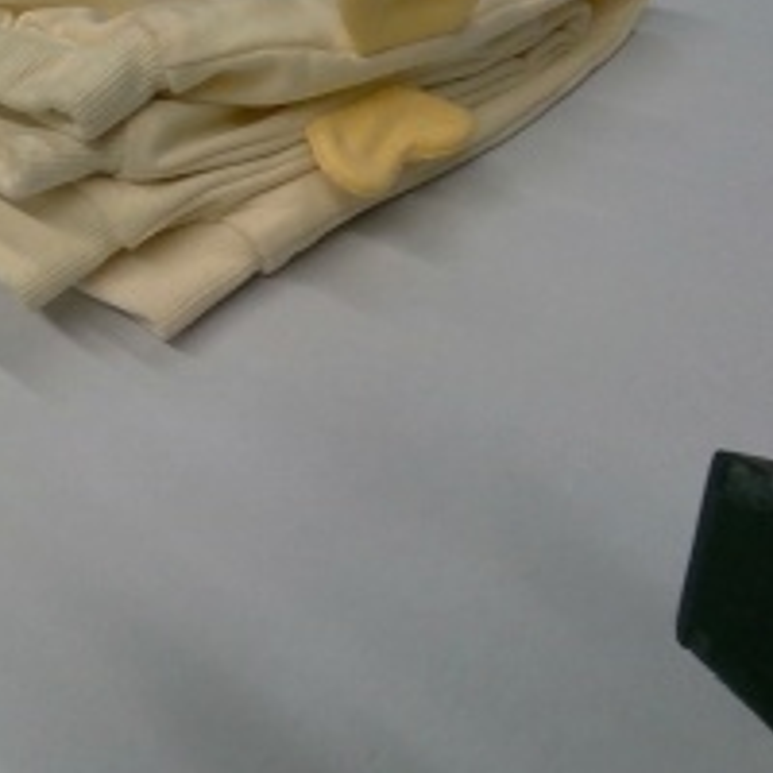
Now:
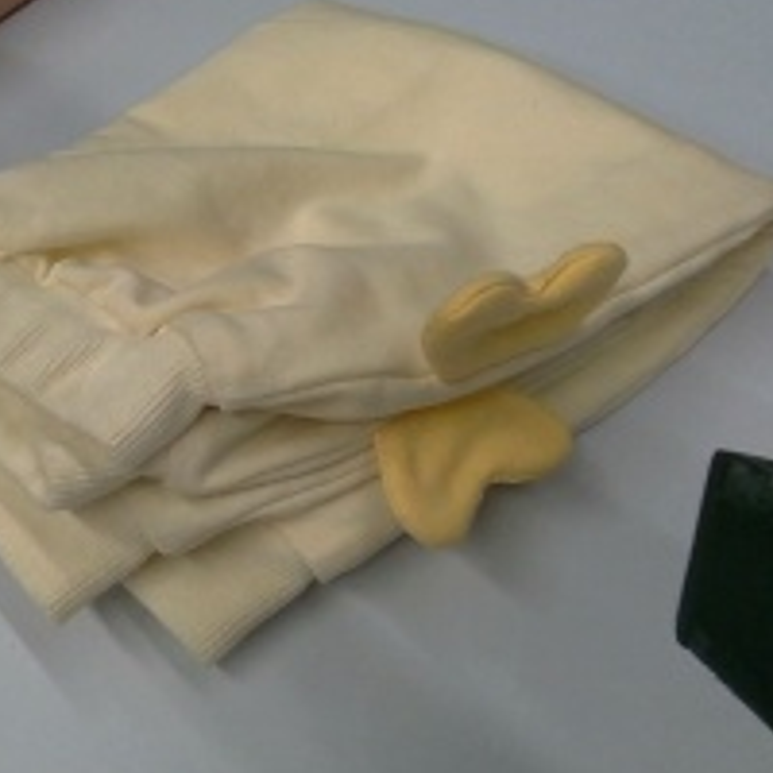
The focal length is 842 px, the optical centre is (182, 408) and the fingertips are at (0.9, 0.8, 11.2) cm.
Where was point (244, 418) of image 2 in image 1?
[191, 104]
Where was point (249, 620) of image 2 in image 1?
[203, 295]
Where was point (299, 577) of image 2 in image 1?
[246, 257]
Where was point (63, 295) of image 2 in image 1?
[28, 32]
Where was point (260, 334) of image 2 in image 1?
[201, 13]
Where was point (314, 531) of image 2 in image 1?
[258, 214]
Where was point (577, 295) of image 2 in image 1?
out of view
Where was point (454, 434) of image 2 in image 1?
[375, 120]
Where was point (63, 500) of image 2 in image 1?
[32, 181]
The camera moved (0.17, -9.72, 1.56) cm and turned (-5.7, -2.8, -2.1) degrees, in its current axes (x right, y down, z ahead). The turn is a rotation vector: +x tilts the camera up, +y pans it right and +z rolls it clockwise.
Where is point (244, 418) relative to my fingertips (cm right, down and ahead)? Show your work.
Same point in image 1: (191, 104)
Lens distortion: small
Corrected for the turn = (191, 104) rotated by (5.7, 2.8, 2.1) degrees = (247, 6)
Parallax in y = 6 - 418 = -412 px
Pixels from centre = 6 - 408 = -402 px
Depth = (focal length · move down - pixels from centre · move ahead) / parallax = (842 · (-9.72) - (-402) · 1.56) / (-412) = (-8184.24 - (-627.12)) / (-412) = -7557.12 / (-412) = 18.3 cm
Right of the camera = (x - centre x) · depth / focal length = (244 - 182) · 18.3 / 842 = 1.3 cm
Down from the camera = (y - centre y) · depth / focal length = (418 - 408) · 18.3 / 842 = 0.2 cm
From the fingertips = (right, down, depth) - fingertips = (1.3, 0.2, 18.3) - (0.9, 0.8, 11.2) = (0.4, -0.6, 7.1) cm
Would closing now pinch that exact spot? no
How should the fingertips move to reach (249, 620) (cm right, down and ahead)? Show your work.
Same point in image 1: (203, 295)
Lens distortion: small
Corrected for the turn = (203, 295) rotated by (5.7, 2.8, 2.1) degrees = (251, 210)
Parallax in y = 210 - 620 = -410 px
Pixels from centre = 210 - 408 = -198 px
Depth = (focal length · move down - pixels from centre · move ahead) / parallax = (842 · (-9.72) - (-198) · 1.56) / (-410) = (-8184.24 - (-308.88)) / (-410) = -7875.36 / (-410) = 19.2 cm
Right of the camera = (x - centre x) · depth / focal length = (249 - 182) · 19.2 / 842 = 1.5 cm
Down from the camera = (y - centre y) · depth / focal length = (620 - 408) · 19.2 / 842 = 4.8 cm
From the fingertips = (right, down, depth) - fingertips = (1.5, 4.8, 19.2) - (0.9, 0.8, 11.2) = (0.6, 4.0, 8.0) cm
Would closing now pinch that exact spot? no
